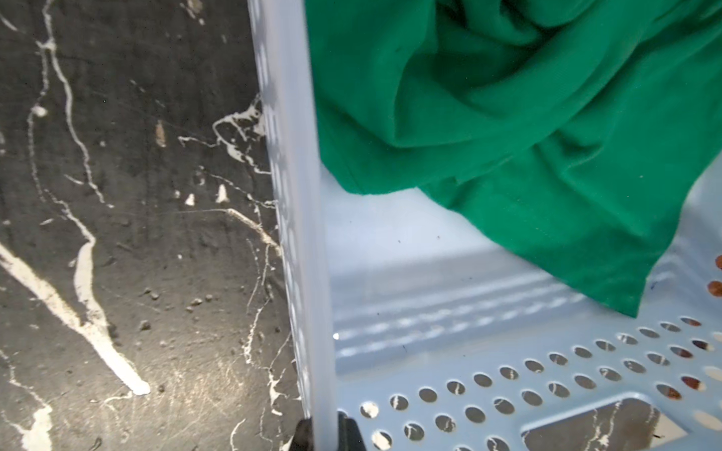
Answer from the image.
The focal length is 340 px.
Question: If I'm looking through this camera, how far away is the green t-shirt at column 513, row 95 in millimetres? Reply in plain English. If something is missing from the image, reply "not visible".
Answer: The distance between the lens and the green t-shirt at column 513, row 95 is 135 mm.

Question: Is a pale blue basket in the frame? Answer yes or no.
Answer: Yes

